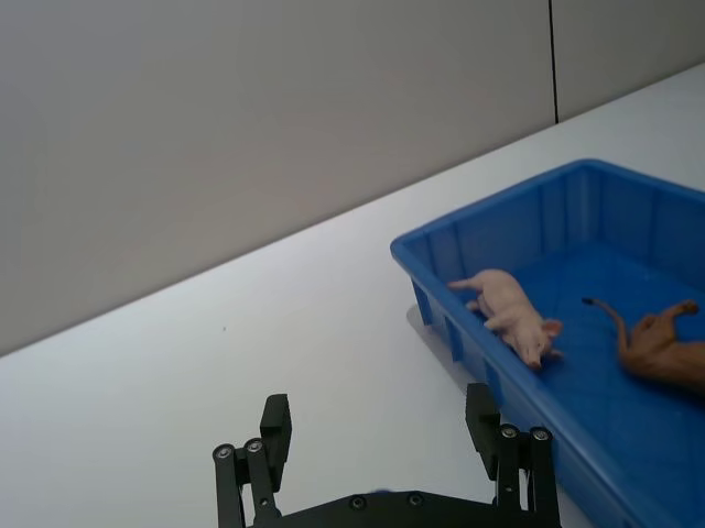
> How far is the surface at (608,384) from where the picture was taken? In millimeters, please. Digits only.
243
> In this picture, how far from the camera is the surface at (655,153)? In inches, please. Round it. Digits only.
18
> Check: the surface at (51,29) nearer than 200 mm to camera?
No
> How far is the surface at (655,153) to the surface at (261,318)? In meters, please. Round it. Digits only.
0.44
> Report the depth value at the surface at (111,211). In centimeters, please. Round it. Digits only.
46
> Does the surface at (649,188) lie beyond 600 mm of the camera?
No
